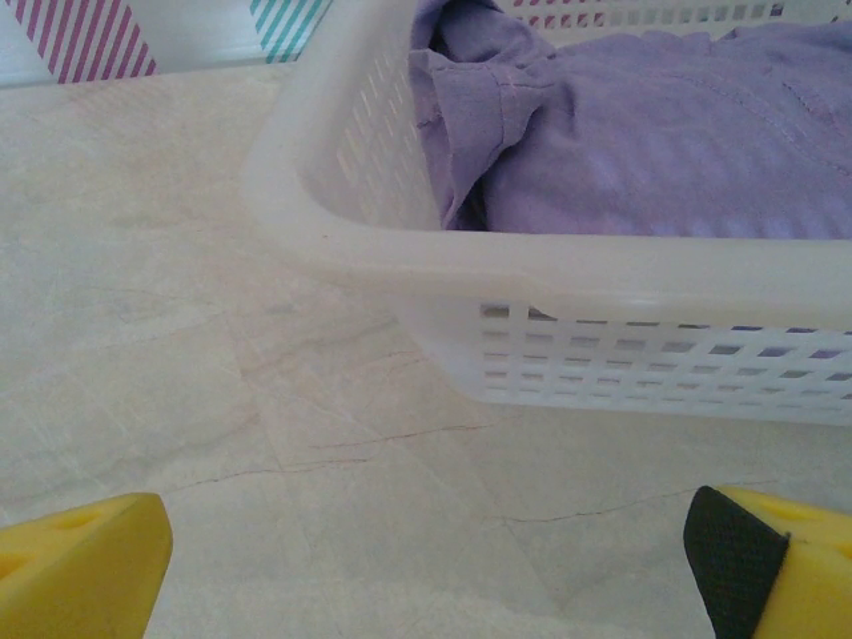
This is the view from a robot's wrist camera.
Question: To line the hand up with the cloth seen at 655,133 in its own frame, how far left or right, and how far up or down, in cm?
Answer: Right: 6.9 cm, then up: 5.4 cm

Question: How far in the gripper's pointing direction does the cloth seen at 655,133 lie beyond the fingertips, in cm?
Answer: 9.9 cm

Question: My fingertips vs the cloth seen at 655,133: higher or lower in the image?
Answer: Lower

